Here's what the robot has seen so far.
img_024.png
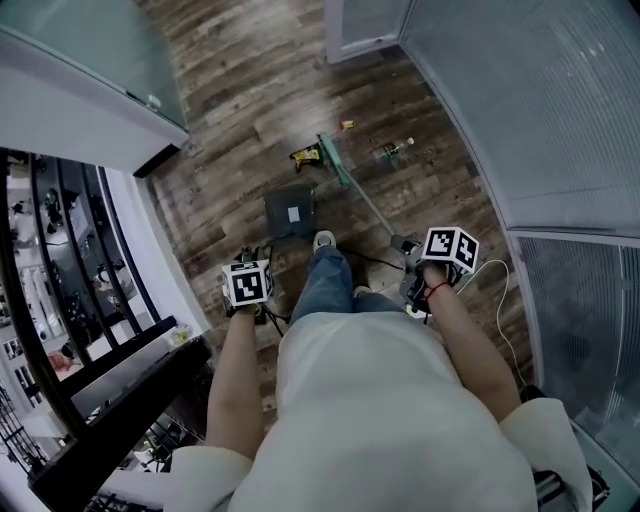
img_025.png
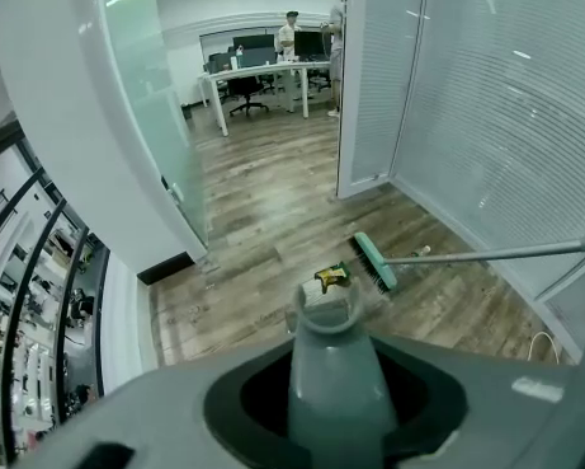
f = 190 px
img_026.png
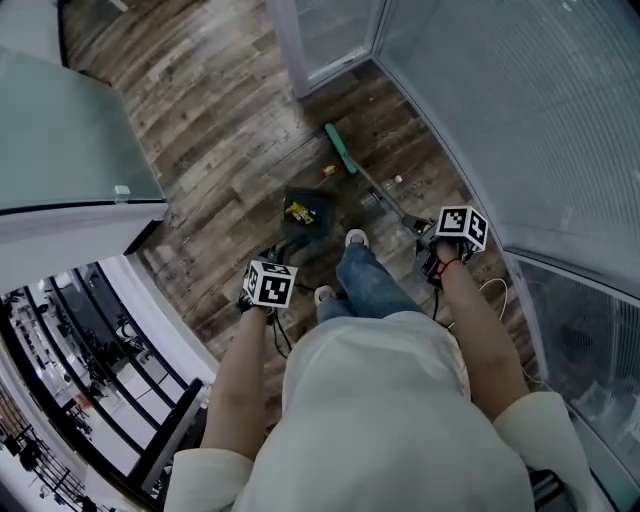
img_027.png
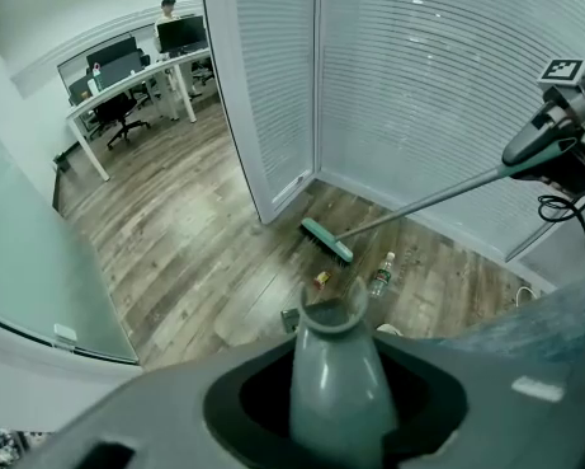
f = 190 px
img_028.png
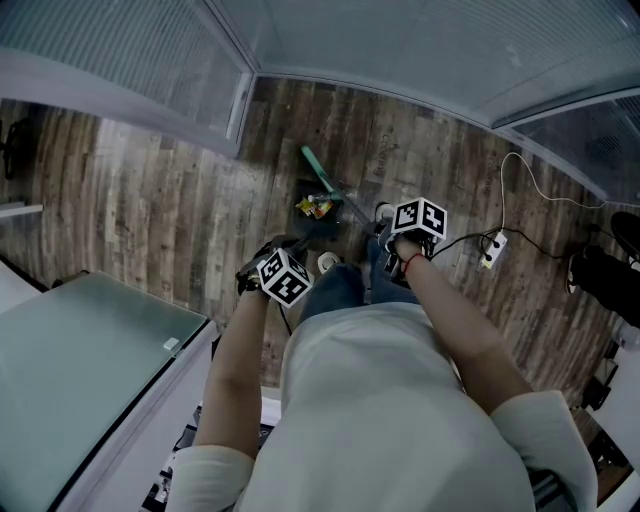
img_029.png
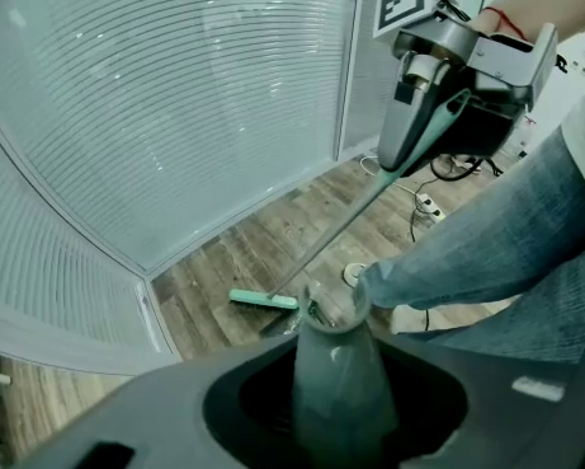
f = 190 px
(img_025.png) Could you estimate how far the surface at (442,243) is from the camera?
about 89.1 centimetres

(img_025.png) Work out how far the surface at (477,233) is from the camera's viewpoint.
about 80.4 centimetres

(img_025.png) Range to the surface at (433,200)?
about 104.1 centimetres

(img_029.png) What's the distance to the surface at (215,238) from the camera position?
about 94.5 centimetres

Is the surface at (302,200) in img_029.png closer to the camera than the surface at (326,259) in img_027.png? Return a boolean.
false

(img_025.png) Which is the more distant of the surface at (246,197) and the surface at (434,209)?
the surface at (246,197)

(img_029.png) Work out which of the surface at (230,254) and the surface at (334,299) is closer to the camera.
the surface at (334,299)

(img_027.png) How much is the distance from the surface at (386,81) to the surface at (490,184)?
about 62.2 centimetres

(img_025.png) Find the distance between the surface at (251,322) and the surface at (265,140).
about 192.6 centimetres

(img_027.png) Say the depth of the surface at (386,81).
about 58.0 centimetres

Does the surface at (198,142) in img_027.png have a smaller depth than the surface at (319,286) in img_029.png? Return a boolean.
false

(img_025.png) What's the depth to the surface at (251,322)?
about 76.9 centimetres

